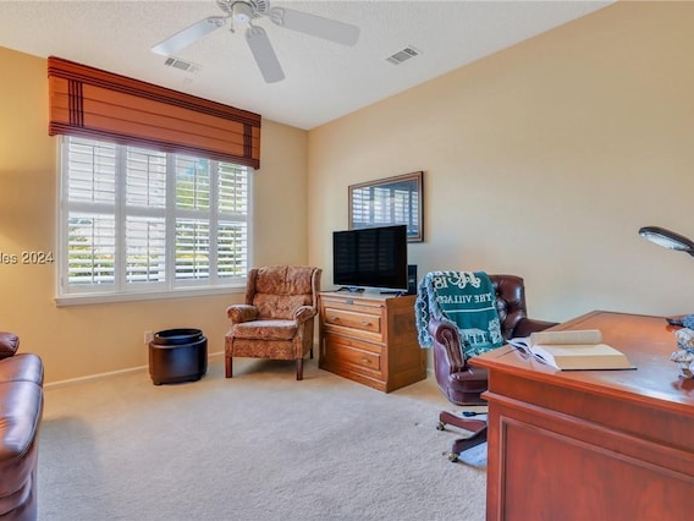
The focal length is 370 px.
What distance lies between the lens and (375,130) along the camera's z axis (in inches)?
159

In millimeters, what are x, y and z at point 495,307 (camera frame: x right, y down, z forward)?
(976, 309, 2417)

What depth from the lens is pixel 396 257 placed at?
10.9ft

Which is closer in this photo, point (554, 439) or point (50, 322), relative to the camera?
point (554, 439)

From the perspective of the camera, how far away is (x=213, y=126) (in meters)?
4.02

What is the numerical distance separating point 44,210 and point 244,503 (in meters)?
2.98

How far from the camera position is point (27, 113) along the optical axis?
3.09 meters

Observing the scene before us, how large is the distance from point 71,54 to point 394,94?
2.87 metres

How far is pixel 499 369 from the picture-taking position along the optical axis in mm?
1208

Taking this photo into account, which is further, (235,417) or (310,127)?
(310,127)

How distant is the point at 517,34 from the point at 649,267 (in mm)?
1921

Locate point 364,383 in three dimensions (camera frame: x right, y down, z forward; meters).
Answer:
(0.16, 1.10, 3.30)

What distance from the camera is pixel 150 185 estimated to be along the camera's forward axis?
3705 millimetres

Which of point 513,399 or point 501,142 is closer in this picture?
point 513,399

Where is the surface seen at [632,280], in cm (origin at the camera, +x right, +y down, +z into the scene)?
(186, 13, 240)

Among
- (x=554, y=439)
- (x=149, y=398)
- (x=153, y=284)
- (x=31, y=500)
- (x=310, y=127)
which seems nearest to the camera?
(x=554, y=439)

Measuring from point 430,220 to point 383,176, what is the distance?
0.79 metres

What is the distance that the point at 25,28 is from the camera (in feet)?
8.90

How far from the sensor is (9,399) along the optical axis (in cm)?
167

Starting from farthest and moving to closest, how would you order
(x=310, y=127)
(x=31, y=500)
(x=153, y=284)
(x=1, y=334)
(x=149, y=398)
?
(x=310, y=127), (x=153, y=284), (x=149, y=398), (x=1, y=334), (x=31, y=500)

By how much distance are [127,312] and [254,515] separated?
8.70ft

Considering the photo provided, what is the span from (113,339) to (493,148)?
384cm

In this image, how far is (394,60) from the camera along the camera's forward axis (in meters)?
3.15
